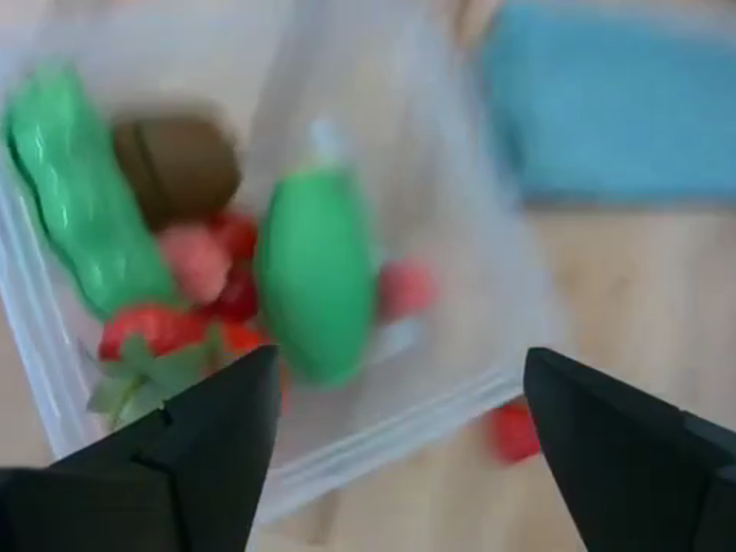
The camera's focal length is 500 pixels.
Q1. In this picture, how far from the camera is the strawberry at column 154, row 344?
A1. 129 mm

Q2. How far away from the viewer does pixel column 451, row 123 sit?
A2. 256 mm

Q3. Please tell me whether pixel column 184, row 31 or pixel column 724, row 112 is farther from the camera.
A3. pixel column 724, row 112

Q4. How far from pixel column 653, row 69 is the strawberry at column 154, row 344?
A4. 307 mm

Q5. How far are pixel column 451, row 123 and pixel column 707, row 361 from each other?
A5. 191 mm

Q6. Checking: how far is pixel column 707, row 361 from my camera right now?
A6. 272 mm

